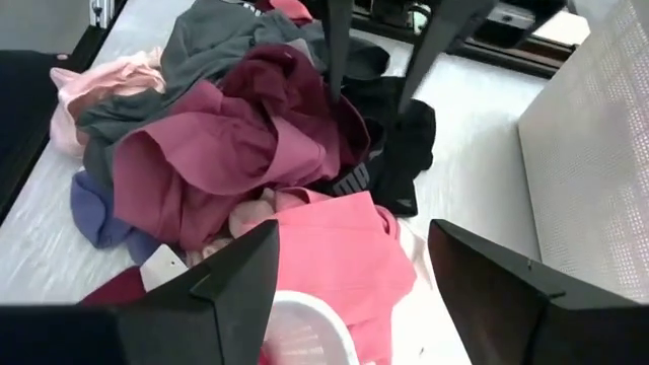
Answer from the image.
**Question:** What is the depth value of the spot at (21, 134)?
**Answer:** Approximately 33.2 cm.

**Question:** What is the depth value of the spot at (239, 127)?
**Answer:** Approximately 27.5 cm.

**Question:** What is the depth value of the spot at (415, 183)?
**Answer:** Approximately 40.2 cm.

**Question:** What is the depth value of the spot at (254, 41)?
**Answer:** Approximately 35.3 cm.

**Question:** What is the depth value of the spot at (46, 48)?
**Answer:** Approximately 37.5 cm.

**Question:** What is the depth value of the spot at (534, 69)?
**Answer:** Approximately 51.6 cm.

